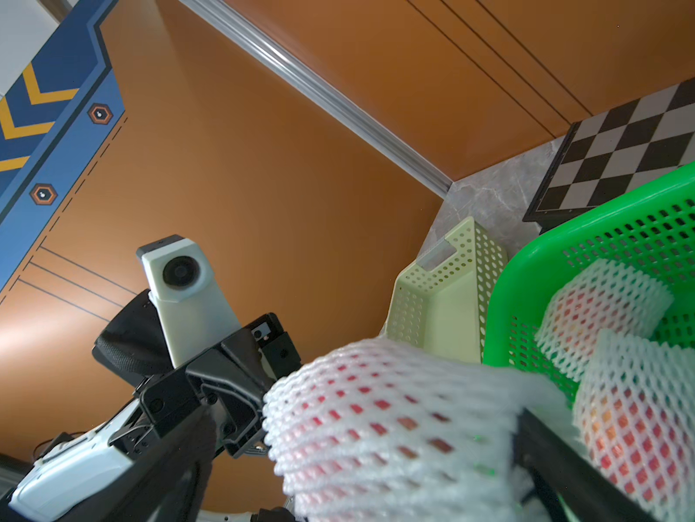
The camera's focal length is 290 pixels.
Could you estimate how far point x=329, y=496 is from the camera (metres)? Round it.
That's 0.08 meters.
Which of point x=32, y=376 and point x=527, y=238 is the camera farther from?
Point x=32, y=376 lies farther out.
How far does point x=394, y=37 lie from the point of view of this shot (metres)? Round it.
Close to 0.52 meters.
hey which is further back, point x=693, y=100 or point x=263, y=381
I'd go with point x=693, y=100.
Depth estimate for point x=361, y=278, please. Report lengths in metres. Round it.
It's 0.80 meters away.
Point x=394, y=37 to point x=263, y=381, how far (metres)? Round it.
Straight line: 0.58 meters.
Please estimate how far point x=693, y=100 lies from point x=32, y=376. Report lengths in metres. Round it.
About 1.14 meters, straight-line.
